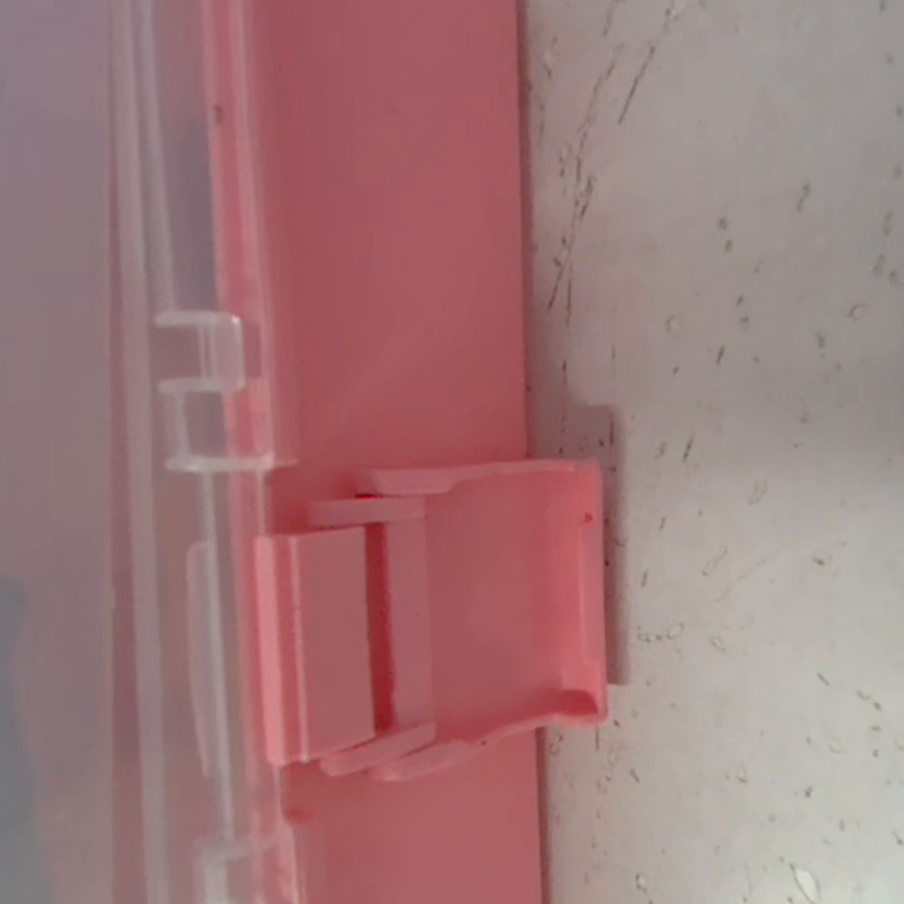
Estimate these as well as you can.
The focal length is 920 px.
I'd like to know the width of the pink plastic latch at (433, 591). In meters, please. Looks like 0.048 m.
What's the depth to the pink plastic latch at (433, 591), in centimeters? 15.8 cm, roughly.
